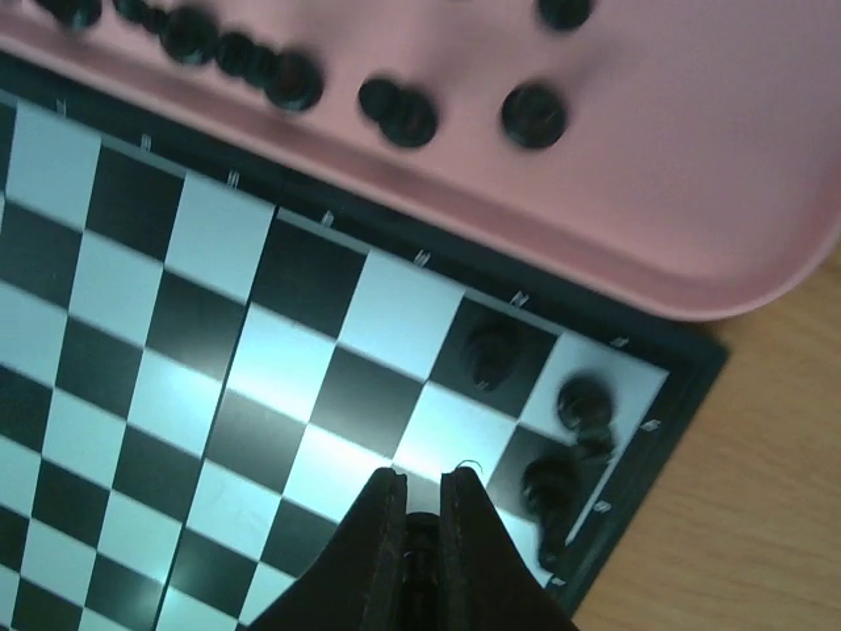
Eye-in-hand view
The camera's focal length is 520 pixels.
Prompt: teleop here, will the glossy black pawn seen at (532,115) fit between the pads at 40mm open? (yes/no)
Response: Yes

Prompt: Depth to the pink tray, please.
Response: 152mm

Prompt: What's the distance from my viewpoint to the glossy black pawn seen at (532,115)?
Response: 144mm

